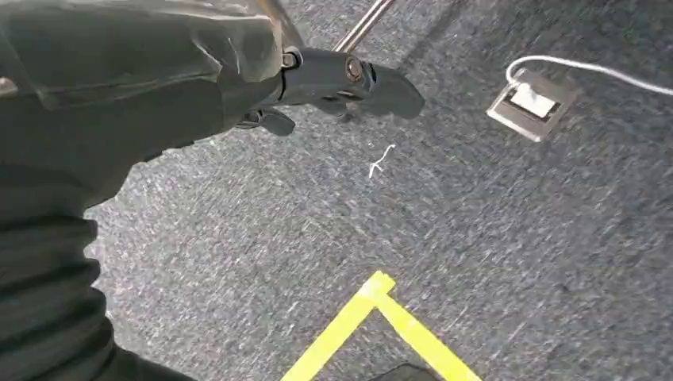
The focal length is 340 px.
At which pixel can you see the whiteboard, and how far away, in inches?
I can't find the whiteboard in this picture.
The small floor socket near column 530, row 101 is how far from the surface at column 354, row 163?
7.2 inches.
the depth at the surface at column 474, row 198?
13.1 inches.
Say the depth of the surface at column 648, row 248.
11.3 inches.
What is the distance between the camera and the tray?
This photo doesn't show any tray.
